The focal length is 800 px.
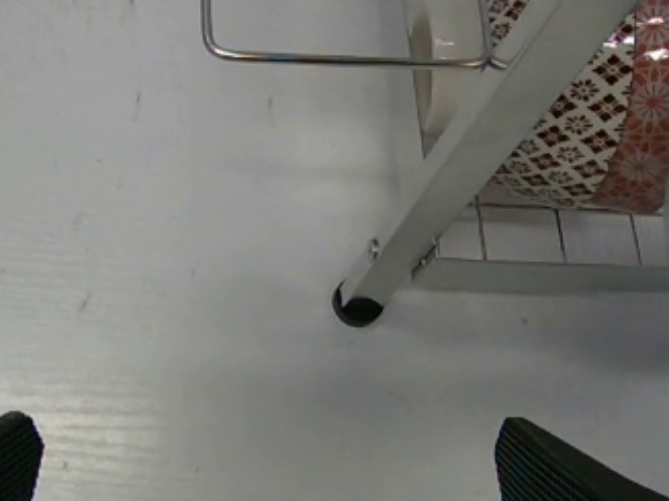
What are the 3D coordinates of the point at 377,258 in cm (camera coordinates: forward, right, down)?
(31.1, 1.6, 0.4)

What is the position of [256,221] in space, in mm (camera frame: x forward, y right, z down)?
(377, -37, -13)

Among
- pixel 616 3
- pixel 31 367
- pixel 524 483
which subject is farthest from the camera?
pixel 31 367

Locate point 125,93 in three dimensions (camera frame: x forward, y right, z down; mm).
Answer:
(387, -100, -75)

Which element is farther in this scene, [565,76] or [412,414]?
[412,414]

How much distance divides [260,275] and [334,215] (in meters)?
0.048

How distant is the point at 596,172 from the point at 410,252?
0.073 meters

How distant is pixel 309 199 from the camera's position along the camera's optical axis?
1.272ft

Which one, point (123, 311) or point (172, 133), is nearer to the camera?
point (123, 311)

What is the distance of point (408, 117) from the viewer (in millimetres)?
418

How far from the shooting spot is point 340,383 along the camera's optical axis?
1.168 ft

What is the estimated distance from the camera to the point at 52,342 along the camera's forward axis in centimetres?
33.4

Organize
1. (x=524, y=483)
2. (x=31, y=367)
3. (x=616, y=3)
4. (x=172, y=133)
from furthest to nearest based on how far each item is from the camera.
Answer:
(x=172, y=133), (x=31, y=367), (x=616, y=3), (x=524, y=483)

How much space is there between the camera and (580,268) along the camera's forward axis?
35.4cm

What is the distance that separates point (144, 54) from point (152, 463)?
198 millimetres

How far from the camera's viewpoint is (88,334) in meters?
0.339

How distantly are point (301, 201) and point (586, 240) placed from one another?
0.146 meters

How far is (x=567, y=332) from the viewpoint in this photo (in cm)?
39.2

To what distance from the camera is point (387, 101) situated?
419 millimetres

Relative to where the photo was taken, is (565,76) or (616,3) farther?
(565,76)

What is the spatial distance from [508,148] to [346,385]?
0.508 feet

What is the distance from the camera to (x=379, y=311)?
0.364 m

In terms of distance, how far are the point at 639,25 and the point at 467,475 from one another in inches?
7.64
